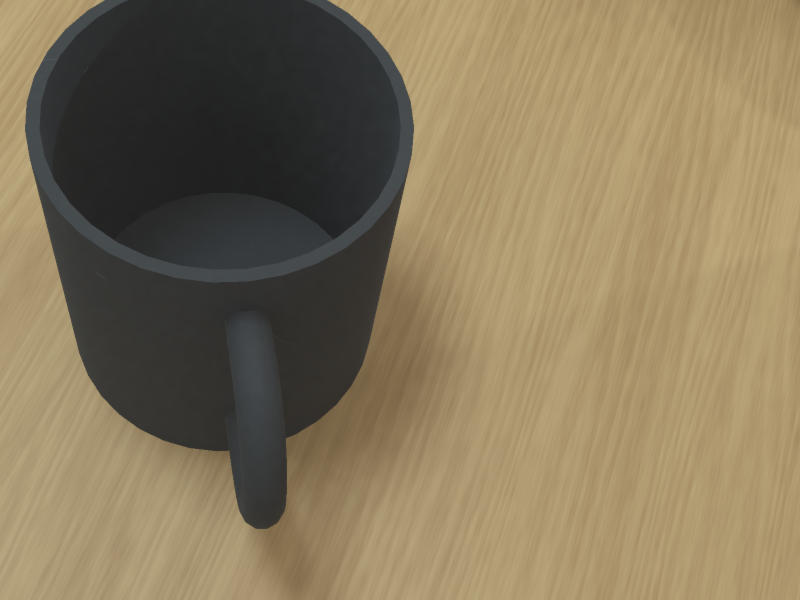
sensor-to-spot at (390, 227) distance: 270 mm
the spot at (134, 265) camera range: 240 mm
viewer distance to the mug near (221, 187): 353 mm
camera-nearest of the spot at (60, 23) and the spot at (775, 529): The spot at (775, 529)
